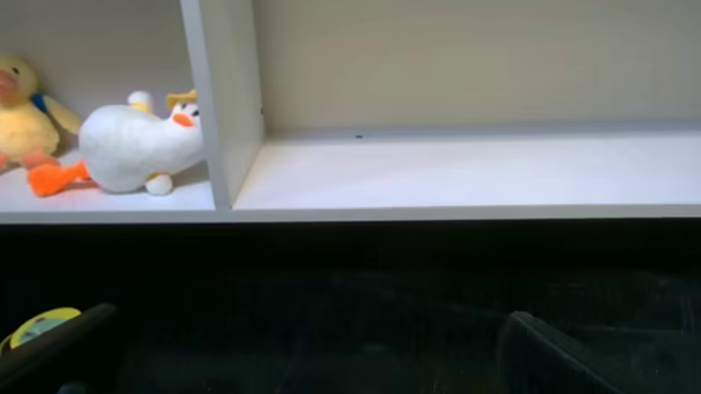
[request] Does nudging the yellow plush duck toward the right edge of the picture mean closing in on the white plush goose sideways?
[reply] yes
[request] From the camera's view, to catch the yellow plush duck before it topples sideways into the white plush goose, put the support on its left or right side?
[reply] right
